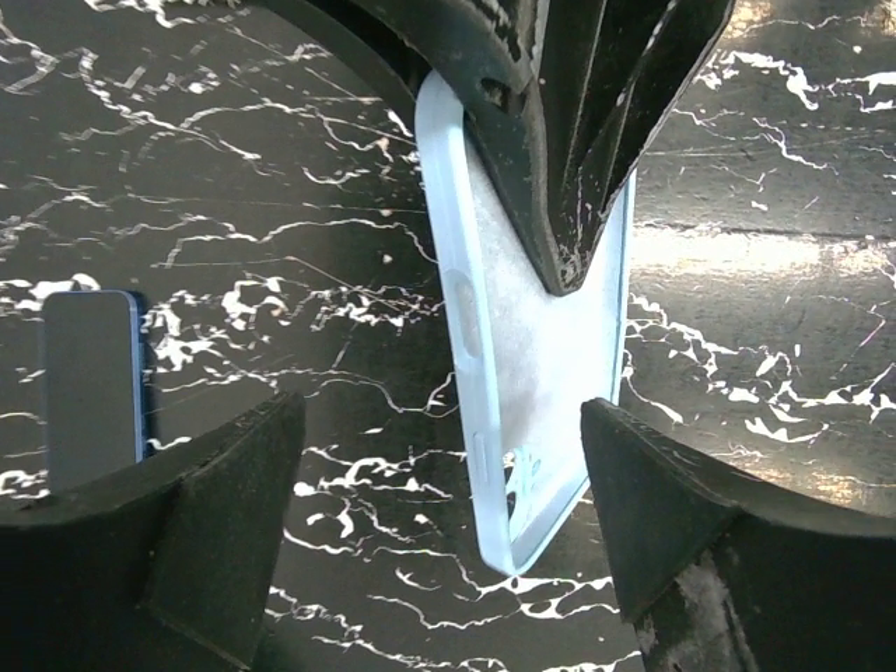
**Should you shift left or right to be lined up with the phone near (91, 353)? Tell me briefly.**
Looks like left.

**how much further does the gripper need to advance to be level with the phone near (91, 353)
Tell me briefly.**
13.9 cm along the approach axis.

